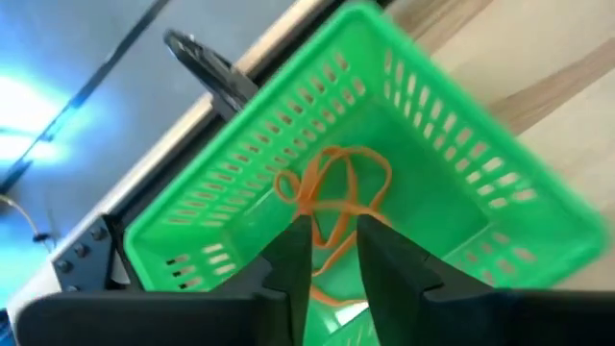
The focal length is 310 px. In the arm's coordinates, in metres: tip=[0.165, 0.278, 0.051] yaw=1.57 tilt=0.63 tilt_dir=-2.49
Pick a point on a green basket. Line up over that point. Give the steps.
Green basket: at (404, 183)
Where the gripper would land: (372, 226)
Error right in the image: about 0.016 m
Error up in the image: about 0.022 m
Image right, in the arm's axes = (cos(yaw), sin(yaw)) = (cos(1.57), sin(1.57)) = (0.001, 1.000)
Image up, in the arm's axes = (-sin(yaw), cos(yaw)) = (-1.000, 0.001)
Move = error right * image right + error up * image up = 0.016 * (0.001, 1.000) + 0.022 * (-1.000, 0.001) = (-0.022, 0.016) m
New position = tip + move = (0.165, 0.278) + (-0.022, 0.016) = (0.143, 0.294) m
Length of the move = sqrt((-0.022)^2 + 0.016^2) = 0.027 m
Lined up before the move (within 0.02 m)? 0.027 >= 0.02, so no
